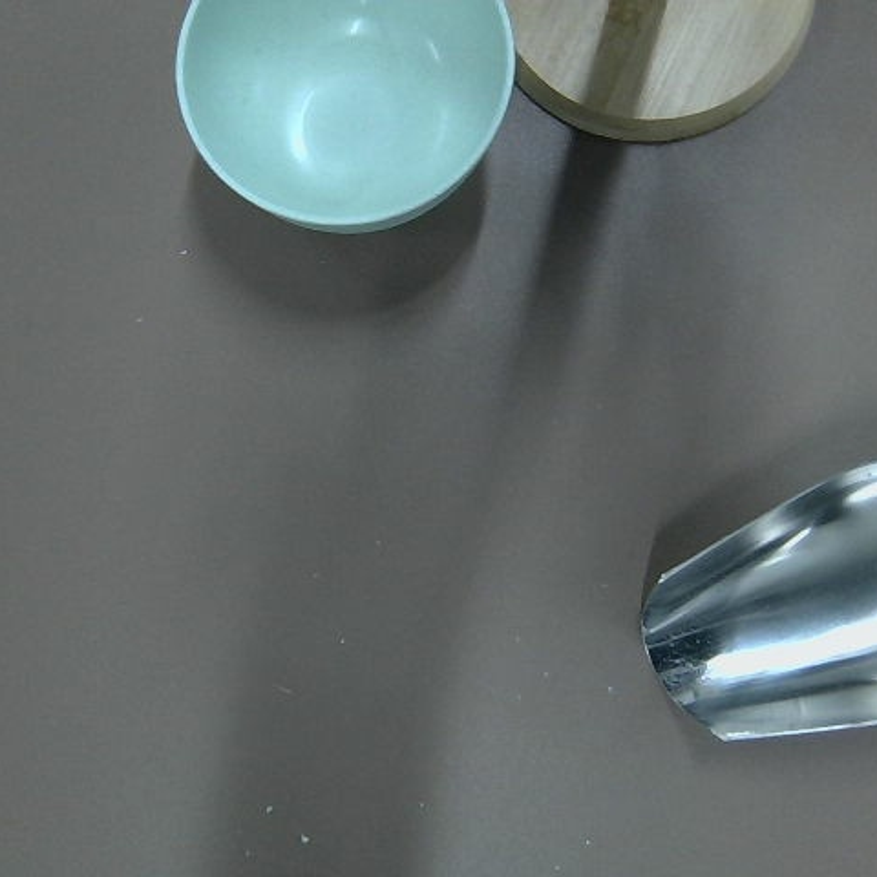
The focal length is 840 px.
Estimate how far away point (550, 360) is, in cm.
37.3
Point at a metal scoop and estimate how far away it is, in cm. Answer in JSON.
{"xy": [857, 607], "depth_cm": 33.7}
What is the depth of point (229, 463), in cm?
37.5
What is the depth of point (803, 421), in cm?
36.6
